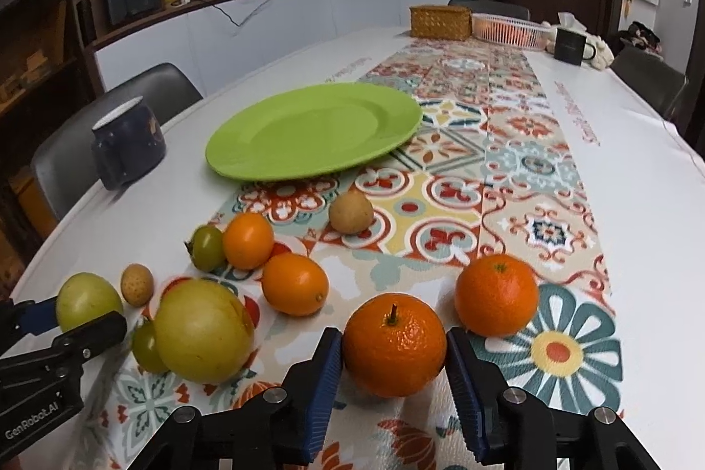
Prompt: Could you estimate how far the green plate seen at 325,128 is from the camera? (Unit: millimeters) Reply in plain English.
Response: In camera coordinates, the green plate seen at 325,128 has a depth of 301 millimeters.

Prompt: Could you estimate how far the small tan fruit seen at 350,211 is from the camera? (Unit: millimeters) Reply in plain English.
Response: In camera coordinates, the small tan fruit seen at 350,211 has a depth of 186 millimeters.

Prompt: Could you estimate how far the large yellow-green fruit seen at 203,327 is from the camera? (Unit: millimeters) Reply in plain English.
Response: In camera coordinates, the large yellow-green fruit seen at 203,327 has a depth of 110 millimeters.

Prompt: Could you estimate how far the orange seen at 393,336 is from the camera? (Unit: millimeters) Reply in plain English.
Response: In camera coordinates, the orange seen at 393,336 has a depth of 102 millimeters.

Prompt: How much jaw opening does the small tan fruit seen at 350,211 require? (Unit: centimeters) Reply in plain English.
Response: To fit around the small tan fruit seen at 350,211, the fingers should spread 3 centimeters.

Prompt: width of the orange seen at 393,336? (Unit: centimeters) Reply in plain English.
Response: The real-world width of the orange seen at 393,336 is close to 4 centimeters.

